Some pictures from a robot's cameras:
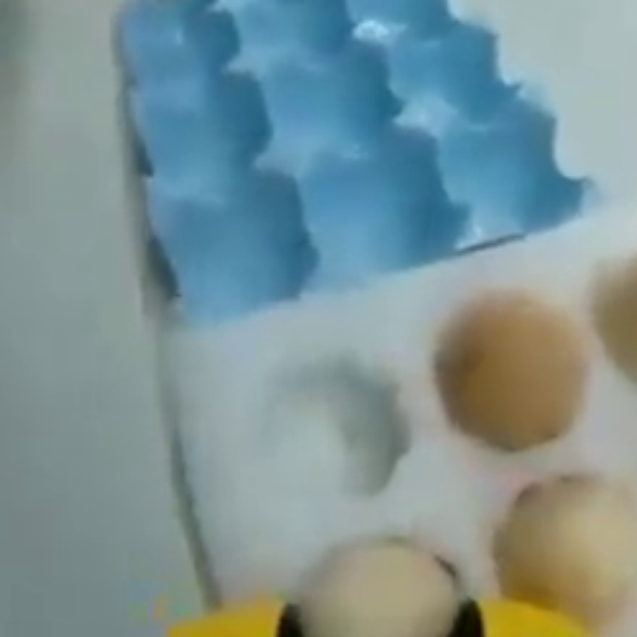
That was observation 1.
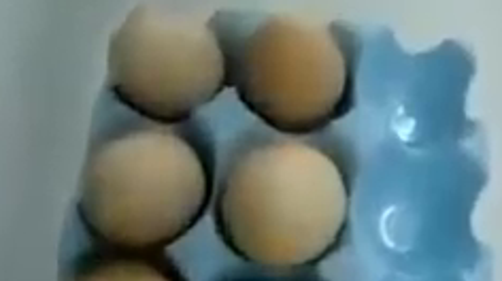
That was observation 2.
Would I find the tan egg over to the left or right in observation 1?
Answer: Right.
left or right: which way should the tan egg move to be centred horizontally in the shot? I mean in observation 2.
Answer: Right.
